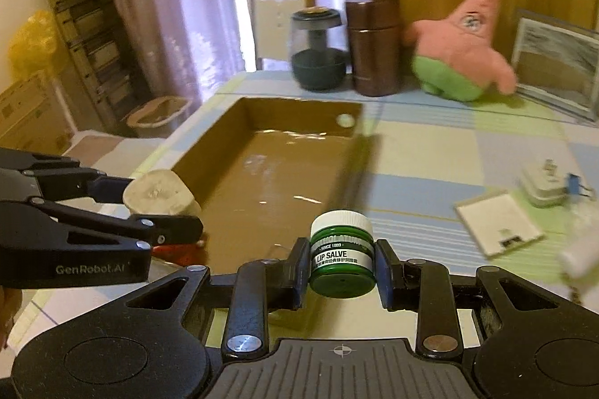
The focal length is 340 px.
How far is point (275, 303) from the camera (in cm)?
9.0
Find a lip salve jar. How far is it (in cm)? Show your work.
Position in the image: (341, 235)
Endpoints: (342, 210), (342, 298)
Size in the image = 298 - 210 = 88 px
Physical size ≈ 3.6 cm
Distance from the camera = focal length × physical size / size in the image = 340 × 3.6 / 88 = 13.9 cm
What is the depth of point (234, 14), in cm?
153.5
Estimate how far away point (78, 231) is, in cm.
10.7
